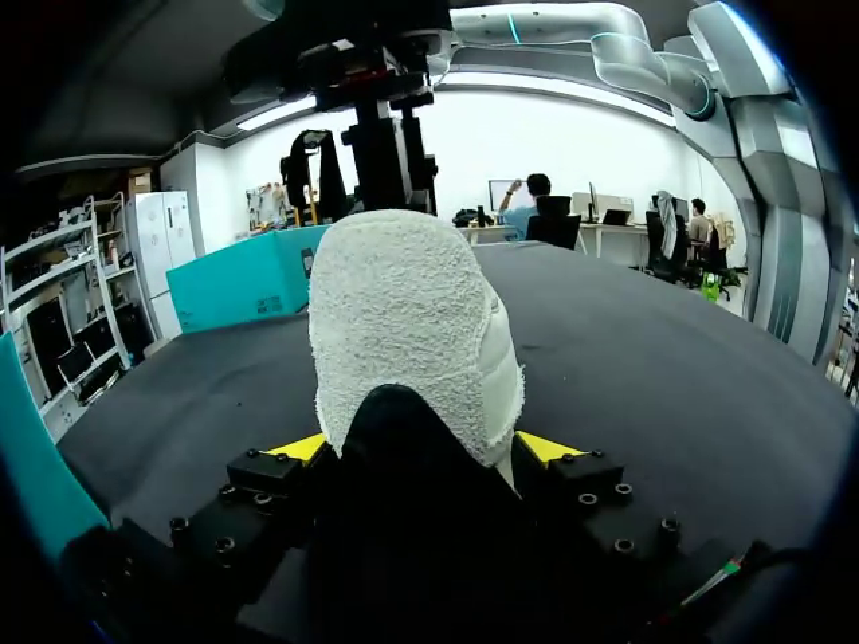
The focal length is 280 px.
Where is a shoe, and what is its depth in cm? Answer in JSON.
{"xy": [410, 322], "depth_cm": 8.3}
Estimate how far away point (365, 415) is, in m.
0.080
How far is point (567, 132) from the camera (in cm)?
254.1
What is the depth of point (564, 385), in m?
0.177
